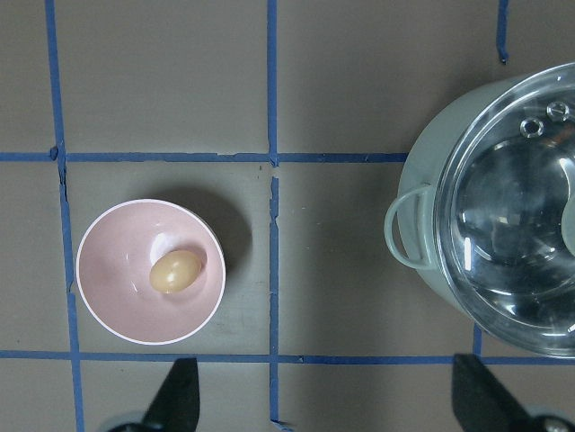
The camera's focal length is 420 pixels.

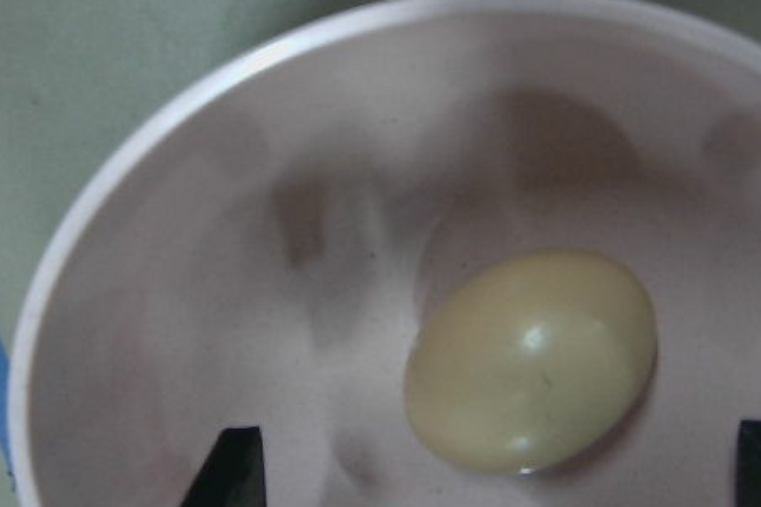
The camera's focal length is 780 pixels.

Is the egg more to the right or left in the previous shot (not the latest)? left
